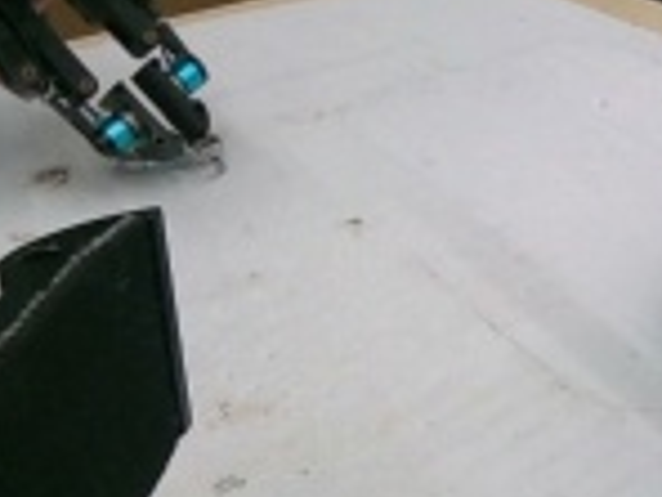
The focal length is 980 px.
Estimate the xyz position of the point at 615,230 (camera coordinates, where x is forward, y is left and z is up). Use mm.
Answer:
(371, -112, 7)

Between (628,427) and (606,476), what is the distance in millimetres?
21

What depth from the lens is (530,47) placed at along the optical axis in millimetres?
554

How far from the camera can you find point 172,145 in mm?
456

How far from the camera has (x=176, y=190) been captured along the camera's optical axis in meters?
0.45

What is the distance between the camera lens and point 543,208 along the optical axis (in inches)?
15.45

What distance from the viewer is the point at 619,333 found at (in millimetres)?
315

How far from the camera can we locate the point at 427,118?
0.48 metres

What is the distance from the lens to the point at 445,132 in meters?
0.47

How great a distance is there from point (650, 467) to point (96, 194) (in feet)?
0.94

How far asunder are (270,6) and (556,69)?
0.23 m

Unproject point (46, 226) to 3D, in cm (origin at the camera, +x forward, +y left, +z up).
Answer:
(44.0, 11.5, 1.0)

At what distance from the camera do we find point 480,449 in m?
0.28

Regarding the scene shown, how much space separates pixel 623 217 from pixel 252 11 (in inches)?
14.54

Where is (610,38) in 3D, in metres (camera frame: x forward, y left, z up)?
(0.554, -0.165, 0.125)

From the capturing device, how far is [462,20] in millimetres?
609
